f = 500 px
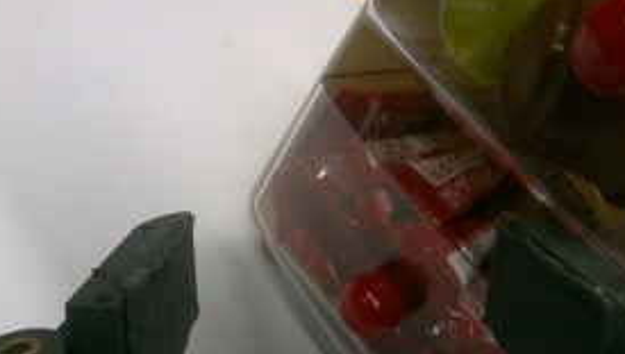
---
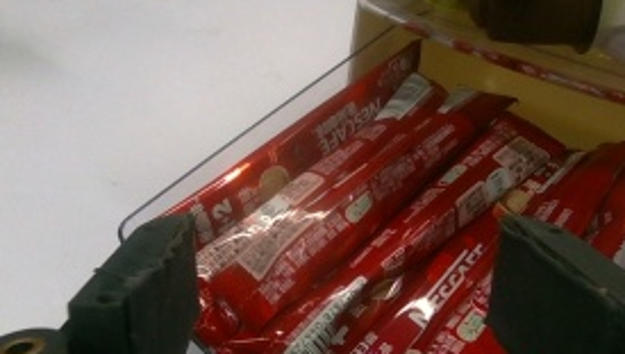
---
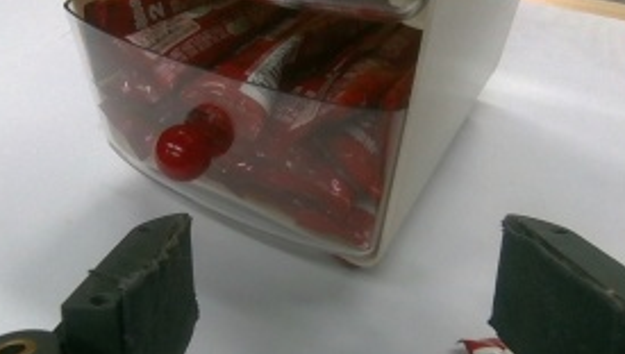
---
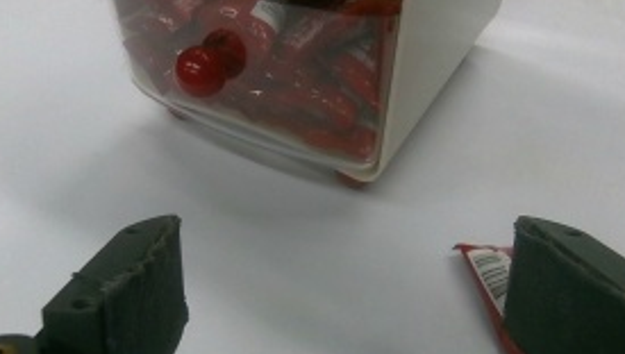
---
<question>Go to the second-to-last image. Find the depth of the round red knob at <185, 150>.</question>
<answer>Around 0.144 meters.</answer>
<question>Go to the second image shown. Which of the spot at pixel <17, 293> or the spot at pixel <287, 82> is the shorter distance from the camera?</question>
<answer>The spot at pixel <17, 293> is closer to the camera.</answer>
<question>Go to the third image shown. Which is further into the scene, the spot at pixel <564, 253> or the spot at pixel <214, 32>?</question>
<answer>The spot at pixel <214, 32> is more distant.</answer>
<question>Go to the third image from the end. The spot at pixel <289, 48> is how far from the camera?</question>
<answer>The depth is 0.406 meters.</answer>
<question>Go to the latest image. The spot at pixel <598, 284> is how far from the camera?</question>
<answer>It's roughly 0.073 meters from the lens.</answer>
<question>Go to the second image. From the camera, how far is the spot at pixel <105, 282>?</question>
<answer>Roughly 0.068 meters from the viewpoint.</answer>
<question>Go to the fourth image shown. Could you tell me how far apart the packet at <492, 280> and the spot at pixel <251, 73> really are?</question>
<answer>They're about 0.107 meters apart.</answer>
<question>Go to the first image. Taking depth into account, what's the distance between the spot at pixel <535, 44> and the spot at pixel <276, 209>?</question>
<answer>Estimated: 0.095 meters.</answer>
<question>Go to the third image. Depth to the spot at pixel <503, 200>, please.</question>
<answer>The spot at pixel <503, 200> sits about 0.219 meters away.</answer>
